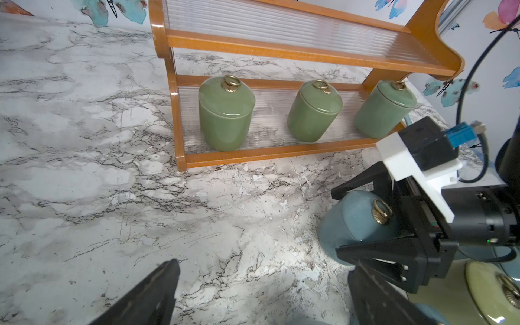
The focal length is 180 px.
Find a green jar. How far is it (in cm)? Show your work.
Pixel: (226, 97)
Endpoints: (199, 114), (252, 111)
Apparent span = sqrt((252 - 199)**2 + (114 - 111)**2) = 53 px
Real span ~ 6.9 cm
Depth = focal length * real span / apparent span = 180 * 6.9 / 53 = 23.4 cm
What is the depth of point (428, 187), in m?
0.162
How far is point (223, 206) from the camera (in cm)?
26.1
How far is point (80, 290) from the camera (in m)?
0.183
